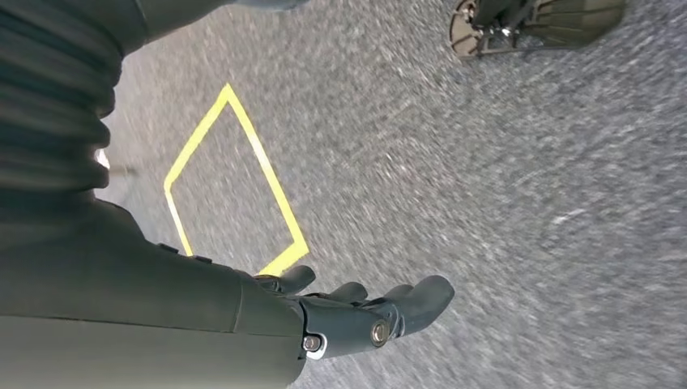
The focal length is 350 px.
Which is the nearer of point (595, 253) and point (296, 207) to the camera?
point (595, 253)

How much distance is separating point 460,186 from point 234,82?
21.79 inches

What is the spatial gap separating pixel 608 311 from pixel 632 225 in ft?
0.34

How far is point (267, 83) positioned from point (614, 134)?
22.94 inches

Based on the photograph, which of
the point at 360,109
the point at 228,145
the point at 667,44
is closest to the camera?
the point at 667,44

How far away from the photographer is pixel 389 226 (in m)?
0.56

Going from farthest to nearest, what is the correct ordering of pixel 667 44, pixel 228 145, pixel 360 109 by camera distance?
pixel 228 145 > pixel 360 109 > pixel 667 44

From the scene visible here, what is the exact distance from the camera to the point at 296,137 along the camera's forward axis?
0.67 meters

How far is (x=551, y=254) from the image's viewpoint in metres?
0.43

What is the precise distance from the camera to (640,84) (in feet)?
1.21

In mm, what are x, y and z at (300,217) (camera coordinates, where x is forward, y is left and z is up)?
(674, 80, -35)

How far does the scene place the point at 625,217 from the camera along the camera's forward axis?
382 mm

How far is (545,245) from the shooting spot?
1.409 ft

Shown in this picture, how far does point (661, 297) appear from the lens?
368 millimetres

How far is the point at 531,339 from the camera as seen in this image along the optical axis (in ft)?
1.46

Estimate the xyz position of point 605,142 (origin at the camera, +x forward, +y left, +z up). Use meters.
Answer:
(0.388, -0.296, 0.064)

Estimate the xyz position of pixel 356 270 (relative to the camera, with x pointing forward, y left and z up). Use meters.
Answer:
(0.601, -0.024, -0.122)

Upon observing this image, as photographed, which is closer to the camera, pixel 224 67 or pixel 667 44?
pixel 667 44

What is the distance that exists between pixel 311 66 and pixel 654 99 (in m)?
0.49

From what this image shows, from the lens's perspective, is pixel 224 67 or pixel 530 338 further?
pixel 224 67

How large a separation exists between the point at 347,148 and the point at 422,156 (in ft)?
0.46

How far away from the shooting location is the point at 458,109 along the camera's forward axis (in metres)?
0.48

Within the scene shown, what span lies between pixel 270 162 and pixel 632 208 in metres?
0.58
